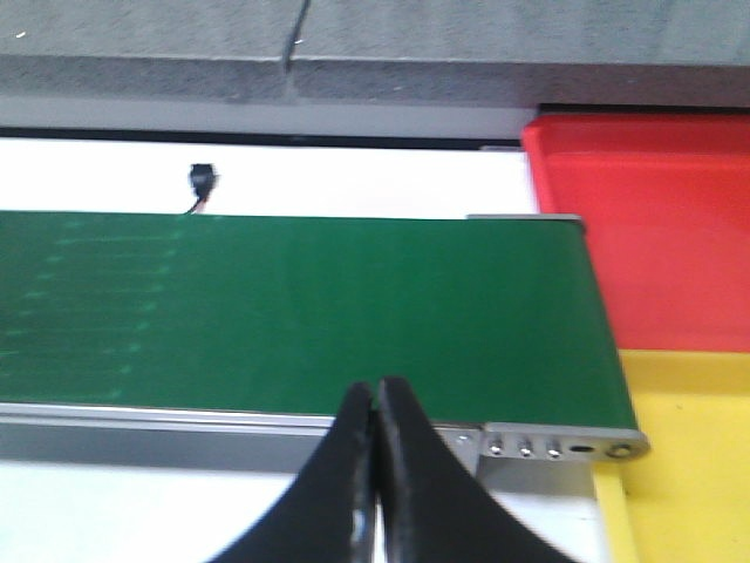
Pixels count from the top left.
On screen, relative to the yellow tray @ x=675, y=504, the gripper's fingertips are higher.
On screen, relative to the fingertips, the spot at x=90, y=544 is lower.
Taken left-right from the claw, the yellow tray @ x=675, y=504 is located 6.5 inches right.
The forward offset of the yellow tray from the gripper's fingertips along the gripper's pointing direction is 6.3 inches.
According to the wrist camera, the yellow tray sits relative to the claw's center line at 6.6 inches down.
